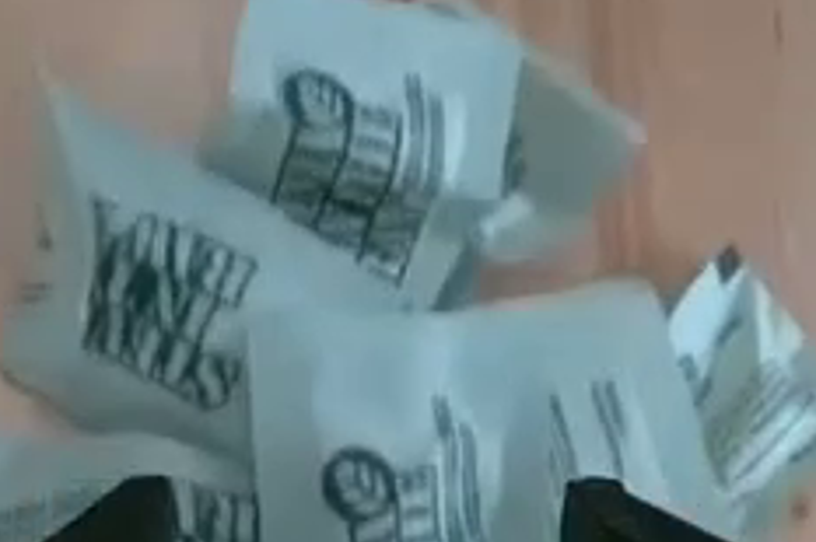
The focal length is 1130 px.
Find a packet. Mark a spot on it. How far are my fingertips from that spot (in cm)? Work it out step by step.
Where the fingertips would meet: pixel (387, 522), depth ≈ 10.9 cm
Packet: pixel (166, 253), depth ≈ 13.3 cm
Forward = object depth - fingertip depth = 13.3 - 10.9 = 2.4 cm
Right of the fingertips ≈ -2.4 cm
Down from the fingertips ≈ -2.8 cm
Straight-line distance = sqrt(forward^2 + right^2 + down^2) = sqrt(2.4^2 + (-2.4)^2 + (-2.8)^2) = 4.4 cm
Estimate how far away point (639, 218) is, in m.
0.170
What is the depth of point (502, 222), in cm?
14.0
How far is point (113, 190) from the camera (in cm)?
13.3
